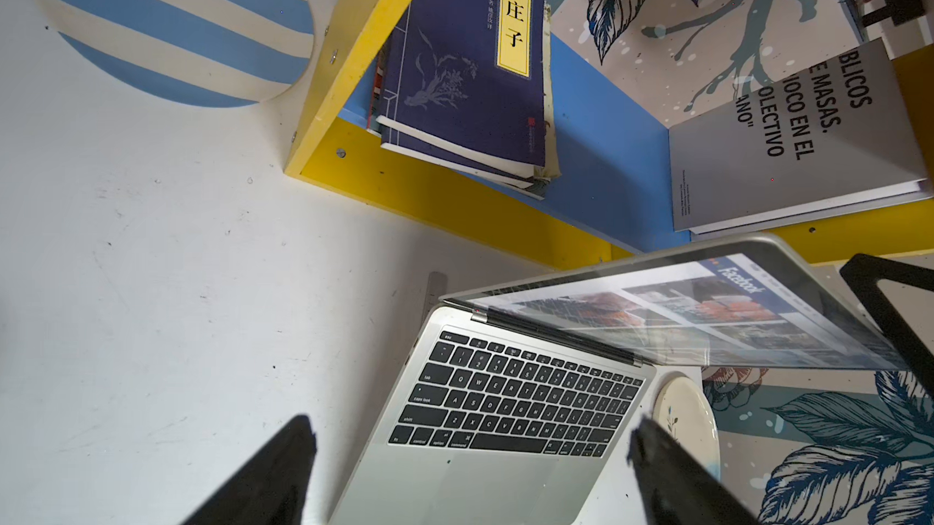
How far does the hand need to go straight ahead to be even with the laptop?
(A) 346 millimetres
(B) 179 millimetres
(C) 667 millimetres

B

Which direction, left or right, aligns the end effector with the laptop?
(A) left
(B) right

B

